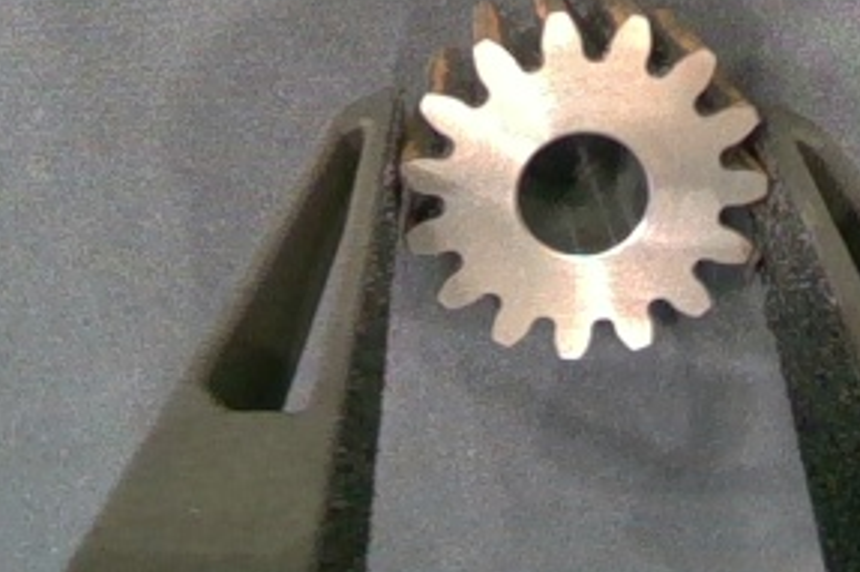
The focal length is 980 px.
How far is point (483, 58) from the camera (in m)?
0.11
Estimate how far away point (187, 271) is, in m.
0.14
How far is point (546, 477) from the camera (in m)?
0.15
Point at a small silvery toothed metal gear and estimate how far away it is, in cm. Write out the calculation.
Pixel: (582, 169)
Edges: (474, 301), (691, 38)
Size in the image = √((691 − 474)² + (301 − 38)²) = 341 px
Actual size ≈ 4.1 cm
Depth = focal length × actual size / size in the image = 980 × 4.1 / 341 = 11.8 cm
